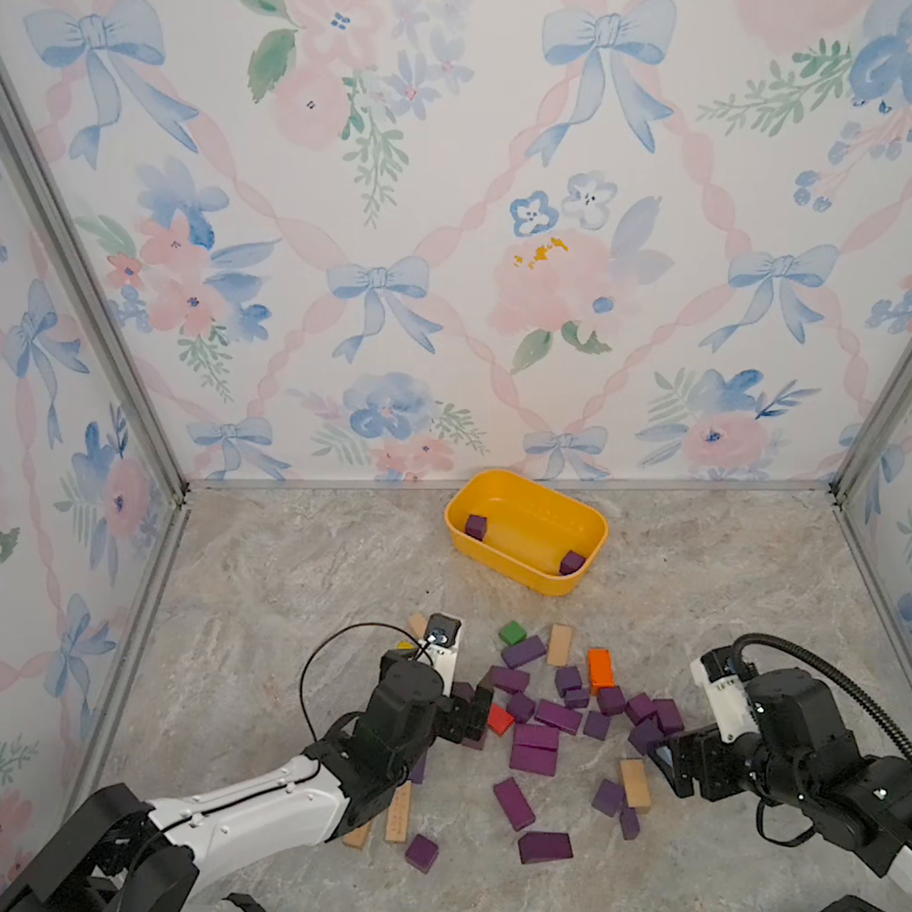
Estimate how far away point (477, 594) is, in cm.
109.0
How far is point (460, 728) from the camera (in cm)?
77.8
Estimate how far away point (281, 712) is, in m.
0.962
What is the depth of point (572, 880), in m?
0.829
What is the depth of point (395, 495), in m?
1.224
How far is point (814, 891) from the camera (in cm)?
82.3
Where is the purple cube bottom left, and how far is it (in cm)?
(421, 851), 82.5 cm
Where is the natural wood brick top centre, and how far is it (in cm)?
(559, 645), 102.4 cm
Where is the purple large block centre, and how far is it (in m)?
(532, 749), 0.921 m
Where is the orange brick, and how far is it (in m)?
(601, 664), 0.995 m
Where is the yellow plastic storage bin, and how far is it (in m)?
(532, 524), 1.166 m
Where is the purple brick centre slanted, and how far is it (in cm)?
(551, 714), 95.6 cm
